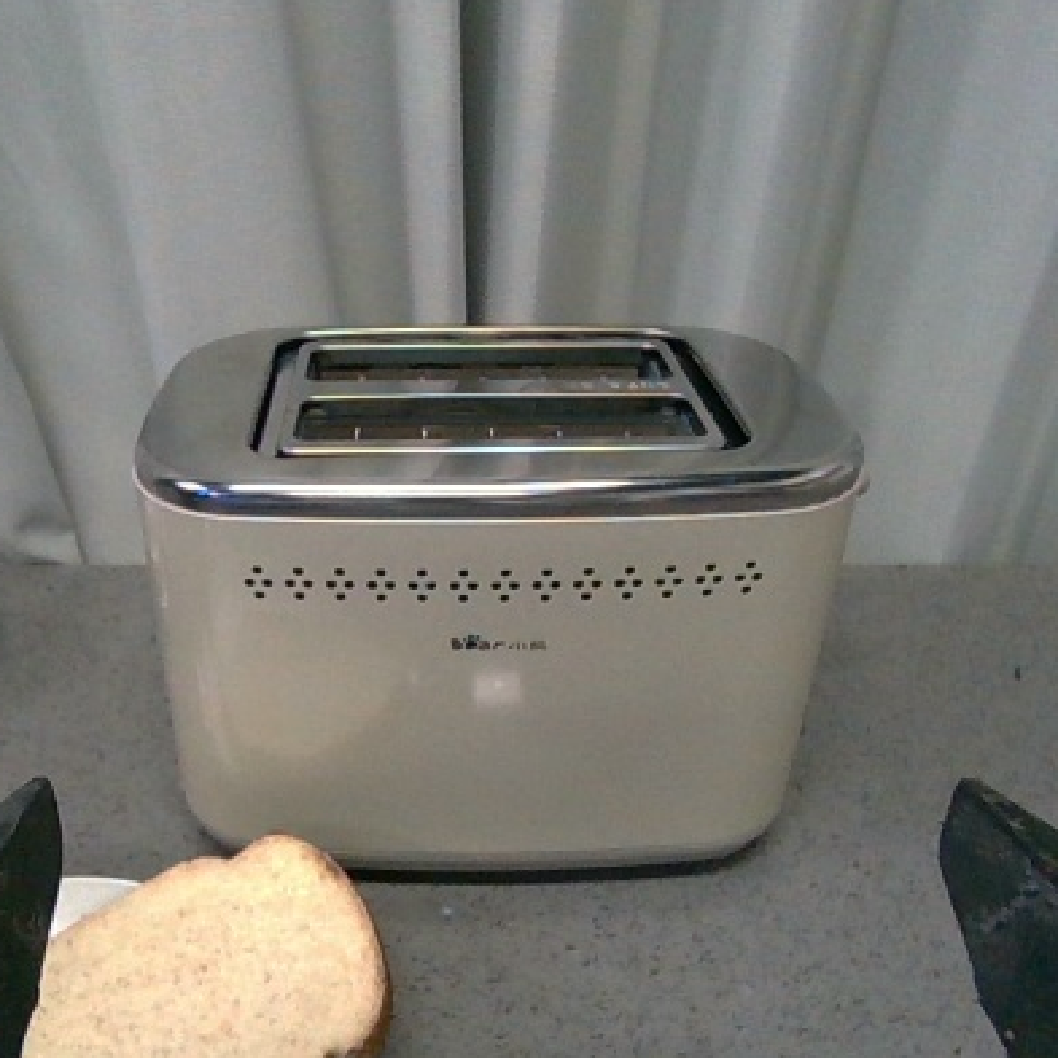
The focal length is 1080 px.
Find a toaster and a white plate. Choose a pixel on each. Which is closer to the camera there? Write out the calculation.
Toaster: pixel (494, 580), depth ≈ 34.8 cm
White plate: pixel (82, 897), depth ≈ 40.8 cm
Depths: 34.8 < 40.8
Closer: toaster
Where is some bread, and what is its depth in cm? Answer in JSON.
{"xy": [203, 1005], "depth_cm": 35.3}
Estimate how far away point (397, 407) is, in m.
0.394
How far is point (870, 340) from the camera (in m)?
0.615
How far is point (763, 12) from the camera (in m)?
0.501
